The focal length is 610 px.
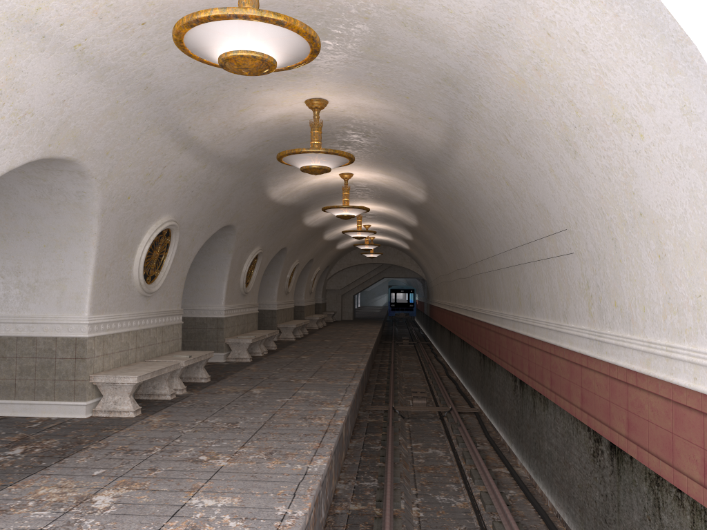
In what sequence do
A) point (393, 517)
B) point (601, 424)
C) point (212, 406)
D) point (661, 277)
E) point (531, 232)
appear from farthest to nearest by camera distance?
point (212, 406)
point (531, 232)
point (393, 517)
point (601, 424)
point (661, 277)

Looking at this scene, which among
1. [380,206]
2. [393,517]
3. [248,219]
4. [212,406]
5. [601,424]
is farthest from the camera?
[380,206]

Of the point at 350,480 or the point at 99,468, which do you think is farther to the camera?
the point at 350,480

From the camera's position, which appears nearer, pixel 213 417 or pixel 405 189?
pixel 213 417

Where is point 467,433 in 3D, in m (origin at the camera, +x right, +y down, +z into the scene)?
(1.92, 2.83, 10.30)

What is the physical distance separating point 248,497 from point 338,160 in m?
4.39

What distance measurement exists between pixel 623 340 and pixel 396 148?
561 cm

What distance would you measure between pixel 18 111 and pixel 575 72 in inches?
170

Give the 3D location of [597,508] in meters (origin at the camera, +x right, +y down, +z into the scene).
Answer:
(2.34, 2.34, 5.86)

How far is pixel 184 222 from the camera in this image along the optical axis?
9.75 meters

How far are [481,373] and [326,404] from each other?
20.2 ft

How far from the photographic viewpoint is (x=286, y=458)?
18.7ft

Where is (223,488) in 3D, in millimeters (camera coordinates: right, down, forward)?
(-1024, 1758, 4818)

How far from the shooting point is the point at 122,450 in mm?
5906

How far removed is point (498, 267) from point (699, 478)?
21.8ft

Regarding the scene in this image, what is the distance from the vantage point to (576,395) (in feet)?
20.4

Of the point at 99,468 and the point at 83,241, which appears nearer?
the point at 99,468

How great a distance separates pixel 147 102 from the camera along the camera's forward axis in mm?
6333

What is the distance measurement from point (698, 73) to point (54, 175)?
610 centimetres

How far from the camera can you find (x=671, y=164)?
3578 mm

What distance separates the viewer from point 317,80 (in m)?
7.12

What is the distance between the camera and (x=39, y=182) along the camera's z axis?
678 cm

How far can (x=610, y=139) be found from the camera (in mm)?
4179
